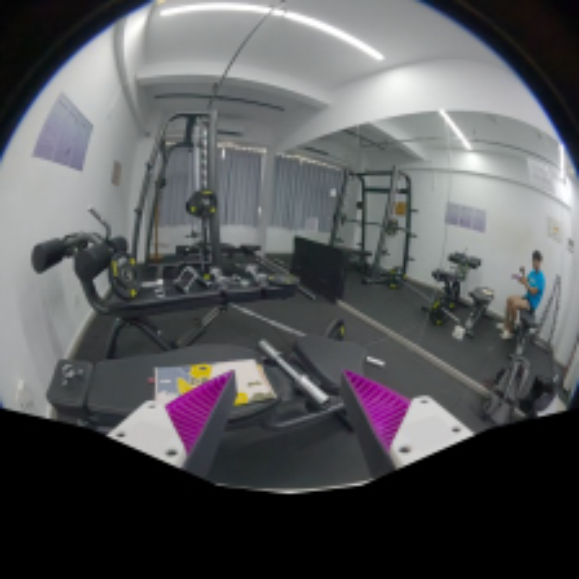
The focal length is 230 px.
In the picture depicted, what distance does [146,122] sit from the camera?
2.571 metres

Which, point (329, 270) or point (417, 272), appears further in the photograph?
point (417, 272)

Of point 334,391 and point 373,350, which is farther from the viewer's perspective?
point 373,350

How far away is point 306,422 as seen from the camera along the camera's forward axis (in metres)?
0.950

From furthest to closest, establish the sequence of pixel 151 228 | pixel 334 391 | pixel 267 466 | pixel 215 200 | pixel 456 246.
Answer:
pixel 456 246 > pixel 151 228 > pixel 215 200 > pixel 267 466 > pixel 334 391

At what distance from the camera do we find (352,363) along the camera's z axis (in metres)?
0.858

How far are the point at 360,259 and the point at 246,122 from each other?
4.128m

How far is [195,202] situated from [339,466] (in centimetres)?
258.5

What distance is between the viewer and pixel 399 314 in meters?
2.886

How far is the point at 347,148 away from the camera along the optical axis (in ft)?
17.322

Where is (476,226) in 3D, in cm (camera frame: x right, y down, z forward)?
(434.0, -144.9, 369.7)

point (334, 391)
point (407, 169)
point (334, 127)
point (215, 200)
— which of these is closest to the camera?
point (334, 391)

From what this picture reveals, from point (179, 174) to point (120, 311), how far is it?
418.7 cm

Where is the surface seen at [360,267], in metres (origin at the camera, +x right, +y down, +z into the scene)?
(1.707, -0.510, 5.279)

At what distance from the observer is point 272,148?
4413mm

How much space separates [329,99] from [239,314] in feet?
10.505

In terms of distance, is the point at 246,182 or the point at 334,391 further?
the point at 246,182

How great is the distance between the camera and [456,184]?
12.856 ft

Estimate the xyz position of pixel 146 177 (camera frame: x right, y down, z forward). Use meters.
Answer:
(-1.514, -1.174, 1.797)

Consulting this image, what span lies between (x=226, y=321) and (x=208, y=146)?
1933mm

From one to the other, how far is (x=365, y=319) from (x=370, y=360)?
1193 mm

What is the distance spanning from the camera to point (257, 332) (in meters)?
2.071

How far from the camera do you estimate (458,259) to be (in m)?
3.690
